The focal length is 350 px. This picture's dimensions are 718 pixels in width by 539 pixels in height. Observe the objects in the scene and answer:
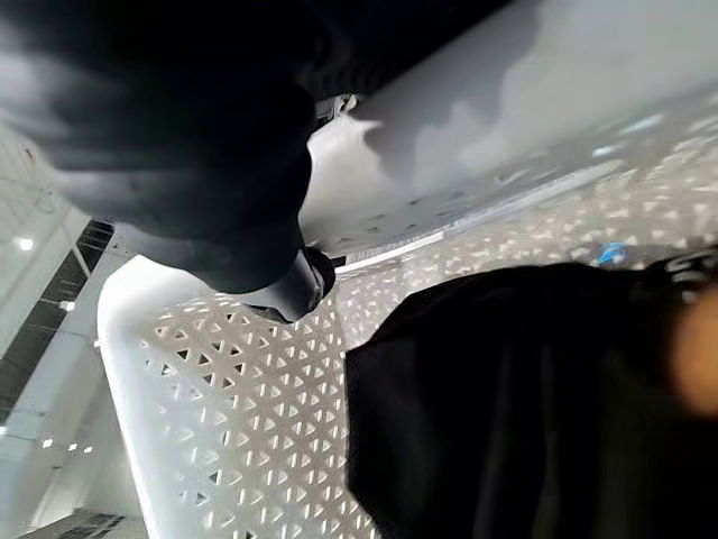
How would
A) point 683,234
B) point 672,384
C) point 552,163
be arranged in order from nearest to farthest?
point 552,163, point 672,384, point 683,234

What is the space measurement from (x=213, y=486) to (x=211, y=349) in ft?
0.206

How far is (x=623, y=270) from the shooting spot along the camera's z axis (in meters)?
0.164

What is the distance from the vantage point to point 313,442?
0.216m

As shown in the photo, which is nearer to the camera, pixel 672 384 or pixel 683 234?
pixel 672 384

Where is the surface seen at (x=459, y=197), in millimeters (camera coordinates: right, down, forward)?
(27, -20, 80)

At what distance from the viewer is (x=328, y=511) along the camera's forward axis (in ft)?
0.683

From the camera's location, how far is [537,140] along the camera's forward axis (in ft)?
0.200

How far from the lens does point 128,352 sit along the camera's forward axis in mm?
152

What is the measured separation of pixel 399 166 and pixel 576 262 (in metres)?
0.152

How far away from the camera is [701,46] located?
1.82 inches

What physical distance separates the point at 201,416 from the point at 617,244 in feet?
0.736

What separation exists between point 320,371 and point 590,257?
16.7 centimetres

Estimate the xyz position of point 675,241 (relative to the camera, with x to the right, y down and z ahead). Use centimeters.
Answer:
(15.7, -2.1, 16.6)

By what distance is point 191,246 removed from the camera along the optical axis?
2.39 inches

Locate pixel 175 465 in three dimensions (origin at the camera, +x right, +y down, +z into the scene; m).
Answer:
(-0.072, 0.078, 0.155)

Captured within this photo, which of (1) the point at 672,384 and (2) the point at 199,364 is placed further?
(2) the point at 199,364

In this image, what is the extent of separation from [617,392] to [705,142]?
0.084 meters

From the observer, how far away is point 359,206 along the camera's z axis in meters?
0.082

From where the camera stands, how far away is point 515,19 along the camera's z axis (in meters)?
0.050

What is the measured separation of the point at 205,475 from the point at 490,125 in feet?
0.582

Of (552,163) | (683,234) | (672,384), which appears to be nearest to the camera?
(552,163)

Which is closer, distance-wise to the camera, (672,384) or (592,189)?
(672,384)
